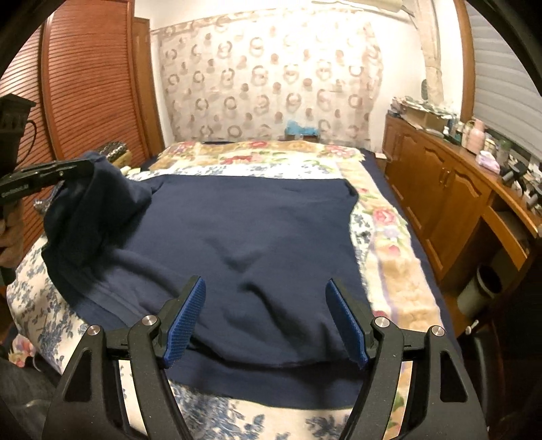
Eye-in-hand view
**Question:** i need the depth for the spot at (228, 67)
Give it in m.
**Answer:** About 1.59m.

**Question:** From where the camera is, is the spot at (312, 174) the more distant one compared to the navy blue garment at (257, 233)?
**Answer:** Yep.

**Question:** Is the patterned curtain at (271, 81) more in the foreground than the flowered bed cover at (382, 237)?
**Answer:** Nope.

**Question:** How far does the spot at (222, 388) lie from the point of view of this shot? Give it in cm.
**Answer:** About 12cm.

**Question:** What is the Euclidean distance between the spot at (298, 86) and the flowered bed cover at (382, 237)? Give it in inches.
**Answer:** About 67in.

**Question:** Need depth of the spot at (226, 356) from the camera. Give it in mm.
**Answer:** About 136mm.

